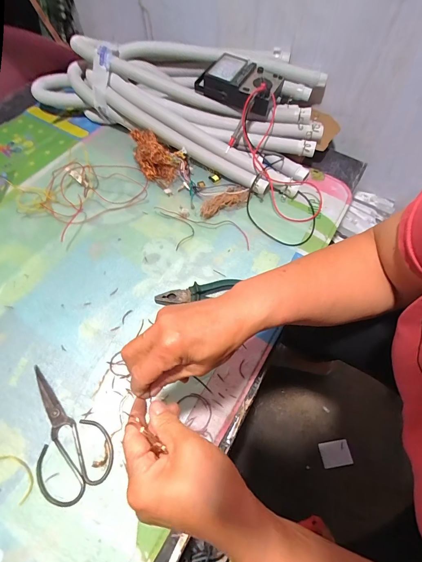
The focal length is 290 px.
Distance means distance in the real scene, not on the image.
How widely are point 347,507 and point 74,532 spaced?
0.558 metres

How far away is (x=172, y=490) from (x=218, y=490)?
34mm

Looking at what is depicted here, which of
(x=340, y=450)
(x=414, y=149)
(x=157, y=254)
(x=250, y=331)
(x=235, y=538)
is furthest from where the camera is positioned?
(x=414, y=149)

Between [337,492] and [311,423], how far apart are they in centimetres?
14.1

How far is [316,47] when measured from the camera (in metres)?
0.613

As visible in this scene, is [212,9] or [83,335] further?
[212,9]

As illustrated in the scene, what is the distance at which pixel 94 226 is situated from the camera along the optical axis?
0.607 m

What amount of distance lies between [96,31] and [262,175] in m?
0.730

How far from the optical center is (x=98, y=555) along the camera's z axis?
37.7 cm

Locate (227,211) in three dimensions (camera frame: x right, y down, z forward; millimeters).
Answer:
(36, -150, 631)

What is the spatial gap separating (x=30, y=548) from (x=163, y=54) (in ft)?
3.021

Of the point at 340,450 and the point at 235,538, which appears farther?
the point at 340,450

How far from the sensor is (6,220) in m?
0.604

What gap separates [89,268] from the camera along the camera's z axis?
56.1 cm

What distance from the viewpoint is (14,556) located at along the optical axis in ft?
1.214

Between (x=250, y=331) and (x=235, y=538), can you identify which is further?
(x=250, y=331)

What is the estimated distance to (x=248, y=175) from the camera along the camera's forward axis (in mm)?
652

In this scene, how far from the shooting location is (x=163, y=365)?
0.256 m

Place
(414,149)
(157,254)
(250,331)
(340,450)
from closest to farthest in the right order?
(250,331) < (157,254) < (340,450) < (414,149)

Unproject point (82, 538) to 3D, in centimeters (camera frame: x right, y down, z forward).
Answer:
(-16.7, 33.5, 38.3)

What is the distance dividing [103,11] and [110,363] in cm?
92.8

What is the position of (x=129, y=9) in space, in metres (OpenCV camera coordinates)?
(-0.210, -0.699, 0.756)

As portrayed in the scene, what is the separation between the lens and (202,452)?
9.09 inches
